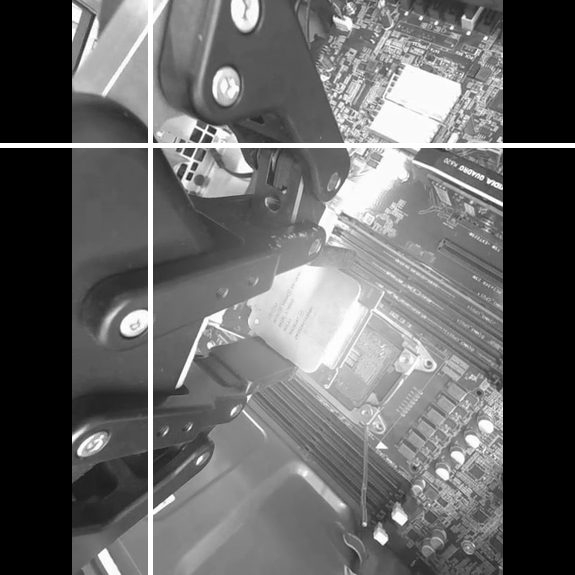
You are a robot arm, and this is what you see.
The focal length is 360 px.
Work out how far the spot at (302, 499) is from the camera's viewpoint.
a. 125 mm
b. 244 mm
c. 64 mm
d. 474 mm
b.
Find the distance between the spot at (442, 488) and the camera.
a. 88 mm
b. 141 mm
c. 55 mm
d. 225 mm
d.
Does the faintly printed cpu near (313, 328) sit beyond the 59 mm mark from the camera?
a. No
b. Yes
b.
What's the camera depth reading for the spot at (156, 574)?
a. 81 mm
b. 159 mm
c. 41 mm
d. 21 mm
b.
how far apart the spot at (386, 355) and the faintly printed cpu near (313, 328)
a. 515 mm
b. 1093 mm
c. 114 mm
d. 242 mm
c.
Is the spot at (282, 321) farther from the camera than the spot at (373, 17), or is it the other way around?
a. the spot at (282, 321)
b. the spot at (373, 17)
b.
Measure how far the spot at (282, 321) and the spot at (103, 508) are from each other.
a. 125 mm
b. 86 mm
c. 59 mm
b.
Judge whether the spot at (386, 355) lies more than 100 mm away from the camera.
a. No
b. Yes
b.
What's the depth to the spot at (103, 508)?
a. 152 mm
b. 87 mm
b.
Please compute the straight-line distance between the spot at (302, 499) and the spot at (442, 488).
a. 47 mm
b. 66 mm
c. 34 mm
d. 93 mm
d.
